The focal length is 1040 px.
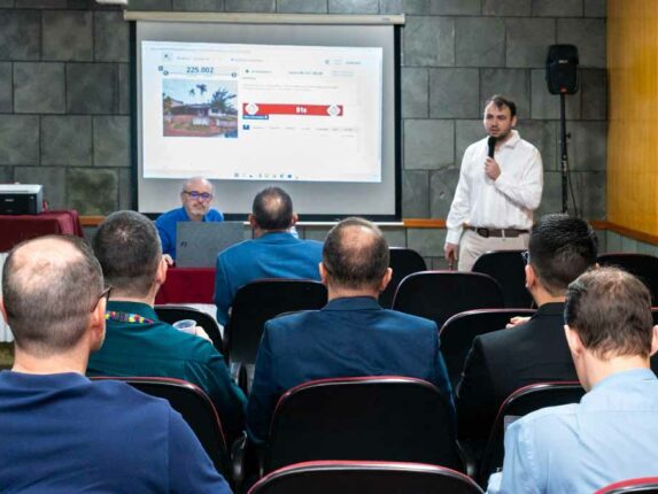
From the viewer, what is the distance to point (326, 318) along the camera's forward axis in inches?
110

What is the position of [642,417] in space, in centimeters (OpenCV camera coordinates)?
(52, 28, 170)

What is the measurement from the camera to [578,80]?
8.40 metres

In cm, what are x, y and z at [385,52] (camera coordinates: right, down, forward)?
(45, -156, 833)

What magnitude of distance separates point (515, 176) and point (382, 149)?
196cm

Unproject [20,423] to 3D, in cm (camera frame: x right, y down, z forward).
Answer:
(-45, 26, 154)

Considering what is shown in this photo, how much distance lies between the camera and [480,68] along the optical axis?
27.6 feet

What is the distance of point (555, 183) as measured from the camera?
8.52m

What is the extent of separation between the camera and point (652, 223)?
748cm

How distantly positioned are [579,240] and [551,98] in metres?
5.75

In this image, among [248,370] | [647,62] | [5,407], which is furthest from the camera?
[647,62]

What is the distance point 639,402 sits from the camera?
1718 mm

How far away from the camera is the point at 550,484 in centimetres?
170

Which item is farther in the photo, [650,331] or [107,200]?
[107,200]

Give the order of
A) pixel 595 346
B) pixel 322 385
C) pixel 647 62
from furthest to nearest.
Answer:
pixel 647 62, pixel 322 385, pixel 595 346

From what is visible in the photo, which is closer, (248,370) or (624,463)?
(624,463)

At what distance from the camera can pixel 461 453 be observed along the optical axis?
2755mm

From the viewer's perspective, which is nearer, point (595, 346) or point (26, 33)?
point (595, 346)

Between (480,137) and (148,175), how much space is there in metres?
2.70

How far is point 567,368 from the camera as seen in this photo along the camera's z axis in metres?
2.63

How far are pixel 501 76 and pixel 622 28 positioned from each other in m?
1.01

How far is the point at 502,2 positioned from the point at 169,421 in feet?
24.1

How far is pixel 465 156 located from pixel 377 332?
4.22 metres
